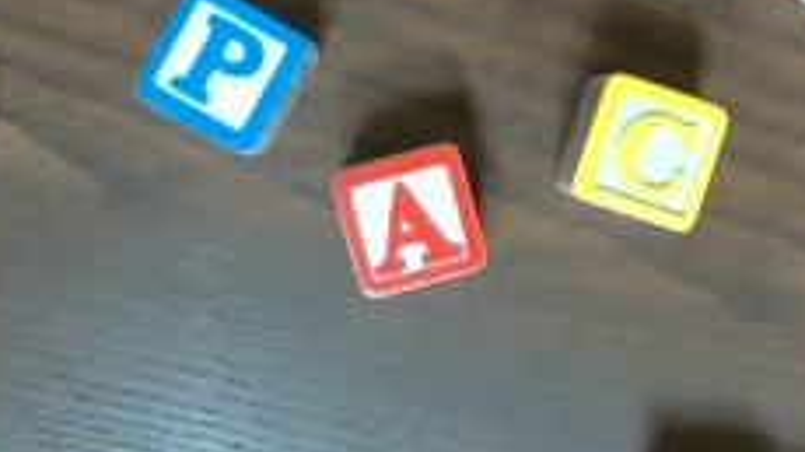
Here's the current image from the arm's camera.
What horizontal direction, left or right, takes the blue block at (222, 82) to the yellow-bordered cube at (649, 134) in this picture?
right
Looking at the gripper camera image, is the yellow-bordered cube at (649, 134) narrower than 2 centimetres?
no
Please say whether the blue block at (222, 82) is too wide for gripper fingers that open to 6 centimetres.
no
